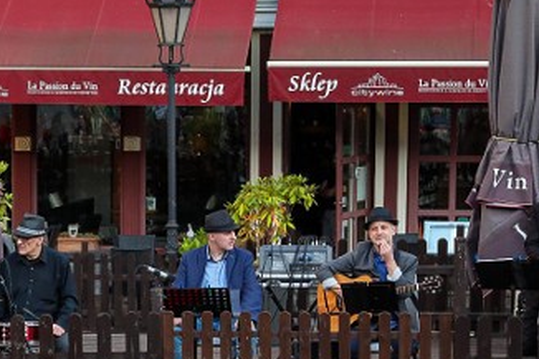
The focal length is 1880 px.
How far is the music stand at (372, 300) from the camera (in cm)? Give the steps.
Edge pixels: (342, 298), (402, 298)
Real span ≈ 38.5 cm
Span in pixels = 402 - 342 = 60 px
Distance = focal length × real span / span in pixels = 1880 × 38.5 / 60 = 1206.3 cm
